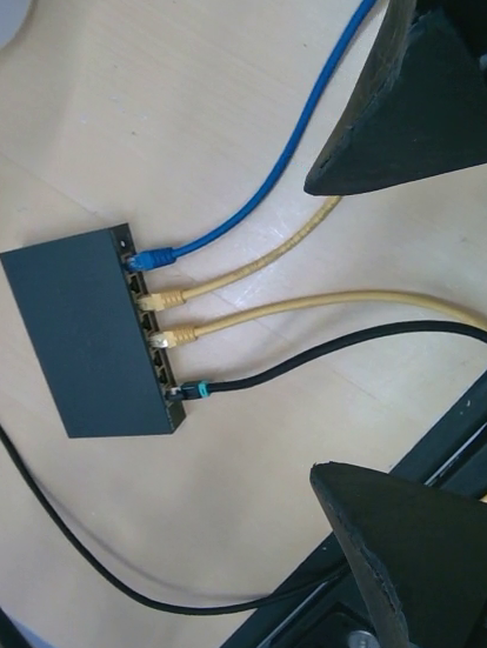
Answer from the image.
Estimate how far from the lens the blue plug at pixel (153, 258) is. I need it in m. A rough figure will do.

0.31 metres

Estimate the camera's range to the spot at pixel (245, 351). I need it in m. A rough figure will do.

0.34 metres

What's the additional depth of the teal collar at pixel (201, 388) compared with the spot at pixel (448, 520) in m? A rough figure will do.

0.23 metres

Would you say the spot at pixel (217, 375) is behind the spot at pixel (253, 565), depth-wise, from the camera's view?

no

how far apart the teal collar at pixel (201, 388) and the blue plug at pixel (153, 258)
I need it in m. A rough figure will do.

0.10 metres

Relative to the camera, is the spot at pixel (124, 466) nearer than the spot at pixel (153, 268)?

no

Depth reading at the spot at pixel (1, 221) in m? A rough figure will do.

0.36 metres

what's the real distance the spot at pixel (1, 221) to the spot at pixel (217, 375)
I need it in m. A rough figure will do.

0.20 metres

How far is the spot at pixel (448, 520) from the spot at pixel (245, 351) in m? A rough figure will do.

0.23 metres

